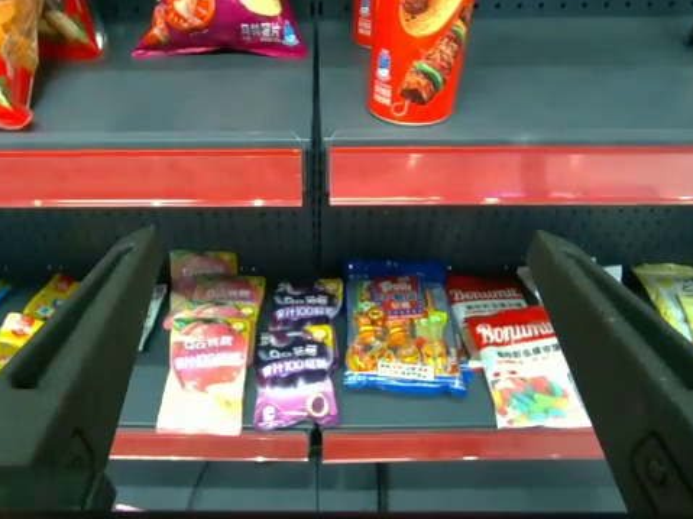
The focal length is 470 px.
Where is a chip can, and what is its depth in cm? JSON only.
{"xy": [420, 26], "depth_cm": 29.8}
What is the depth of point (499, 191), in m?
0.324
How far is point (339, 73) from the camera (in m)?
0.419
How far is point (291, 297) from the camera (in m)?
0.750
